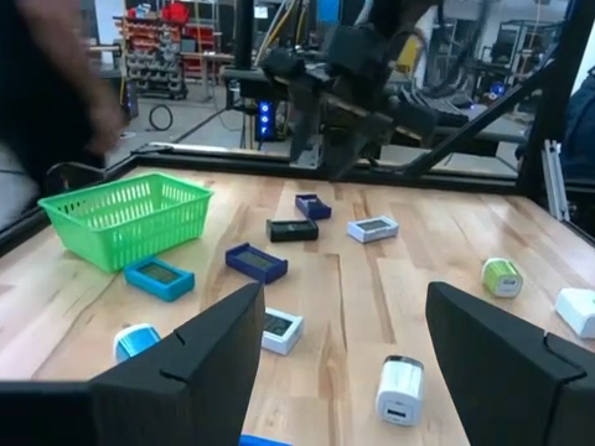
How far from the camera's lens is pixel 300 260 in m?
0.464

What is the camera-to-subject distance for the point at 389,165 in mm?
767

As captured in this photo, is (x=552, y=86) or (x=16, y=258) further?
(x=552, y=86)

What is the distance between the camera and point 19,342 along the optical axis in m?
0.317

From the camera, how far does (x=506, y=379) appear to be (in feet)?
0.229

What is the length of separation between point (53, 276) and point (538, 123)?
0.758 meters

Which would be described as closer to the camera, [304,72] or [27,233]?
[304,72]

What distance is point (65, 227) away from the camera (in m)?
0.421

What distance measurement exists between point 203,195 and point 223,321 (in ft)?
1.375

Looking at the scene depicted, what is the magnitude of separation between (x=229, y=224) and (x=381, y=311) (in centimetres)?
24.9

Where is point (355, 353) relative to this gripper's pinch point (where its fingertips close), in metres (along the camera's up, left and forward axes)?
(-0.087, -0.033, 0.217)

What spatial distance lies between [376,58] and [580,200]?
0.596 meters

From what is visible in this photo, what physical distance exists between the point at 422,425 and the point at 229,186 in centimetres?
49.8

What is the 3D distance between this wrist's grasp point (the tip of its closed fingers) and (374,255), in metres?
0.384

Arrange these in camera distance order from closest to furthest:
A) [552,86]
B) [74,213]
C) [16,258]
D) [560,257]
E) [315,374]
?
[315,374] → [16,258] → [74,213] → [560,257] → [552,86]

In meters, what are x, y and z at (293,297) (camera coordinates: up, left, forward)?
(-0.074, 0.004, 0.395)

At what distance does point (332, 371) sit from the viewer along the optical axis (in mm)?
307

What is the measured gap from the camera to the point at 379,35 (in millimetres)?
348

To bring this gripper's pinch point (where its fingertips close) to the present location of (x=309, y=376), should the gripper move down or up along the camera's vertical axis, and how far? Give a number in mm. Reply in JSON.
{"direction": "down", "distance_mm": 95}

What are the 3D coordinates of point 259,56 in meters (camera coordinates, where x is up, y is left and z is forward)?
(0.469, 0.105, 1.136)

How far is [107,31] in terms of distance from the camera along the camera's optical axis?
4579 mm

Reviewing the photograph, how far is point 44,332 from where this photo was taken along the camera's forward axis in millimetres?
329

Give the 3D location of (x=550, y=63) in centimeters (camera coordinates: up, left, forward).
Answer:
(26.4, -42.0, 64.6)

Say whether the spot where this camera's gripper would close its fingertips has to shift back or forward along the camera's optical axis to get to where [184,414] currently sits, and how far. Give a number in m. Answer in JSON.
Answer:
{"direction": "back", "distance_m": 0.053}

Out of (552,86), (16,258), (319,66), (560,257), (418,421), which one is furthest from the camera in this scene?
(552,86)

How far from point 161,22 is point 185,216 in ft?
16.161
